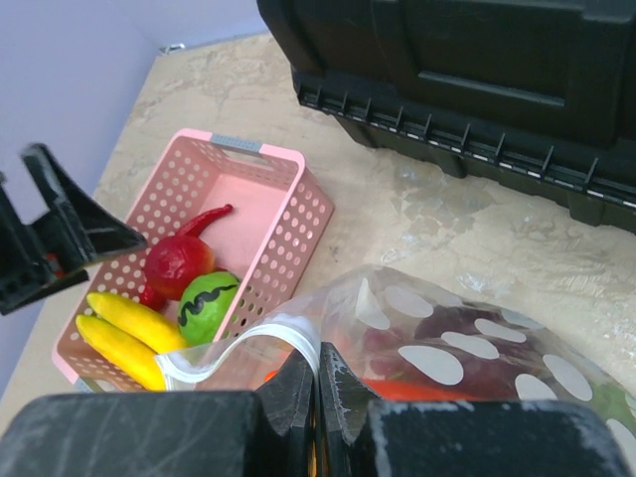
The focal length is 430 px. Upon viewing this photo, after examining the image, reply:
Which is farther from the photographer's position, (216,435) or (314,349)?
(314,349)

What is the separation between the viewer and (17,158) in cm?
63.5

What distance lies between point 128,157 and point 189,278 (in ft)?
1.144

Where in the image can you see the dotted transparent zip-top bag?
[490,347]

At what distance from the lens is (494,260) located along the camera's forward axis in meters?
0.366

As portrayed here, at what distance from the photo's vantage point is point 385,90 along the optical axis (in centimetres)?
32.6

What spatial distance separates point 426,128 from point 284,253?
174mm

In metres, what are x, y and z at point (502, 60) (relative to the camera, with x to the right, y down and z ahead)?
(0.100, -0.097, 0.232)

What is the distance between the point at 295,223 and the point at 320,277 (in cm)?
6.8

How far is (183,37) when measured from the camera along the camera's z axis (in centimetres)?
75.9

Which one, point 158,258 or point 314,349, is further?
point 158,258

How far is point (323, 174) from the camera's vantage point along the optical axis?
49.4 cm

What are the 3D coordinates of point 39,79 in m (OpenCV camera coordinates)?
(-0.420, -0.240, 0.650)

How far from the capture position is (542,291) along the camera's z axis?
1.113 ft

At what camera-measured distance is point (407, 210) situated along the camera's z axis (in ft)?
1.392

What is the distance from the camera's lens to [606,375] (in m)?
0.287

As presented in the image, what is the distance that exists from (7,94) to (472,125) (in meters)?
0.655

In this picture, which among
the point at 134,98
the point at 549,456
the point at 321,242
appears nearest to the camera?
the point at 549,456
